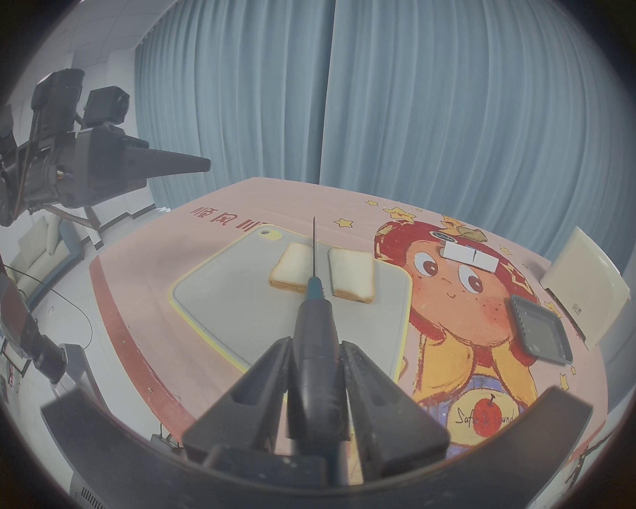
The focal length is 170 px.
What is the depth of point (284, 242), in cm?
26.0
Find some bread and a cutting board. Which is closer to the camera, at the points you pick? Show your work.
Bread: pixel (352, 267), depth ≈ 20.8 cm
Cutting board: pixel (226, 297), depth ≈ 17.2 cm
Compare the depths: 17.2 < 20.8
Closer: cutting board
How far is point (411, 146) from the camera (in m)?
0.722
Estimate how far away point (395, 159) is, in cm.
79.7
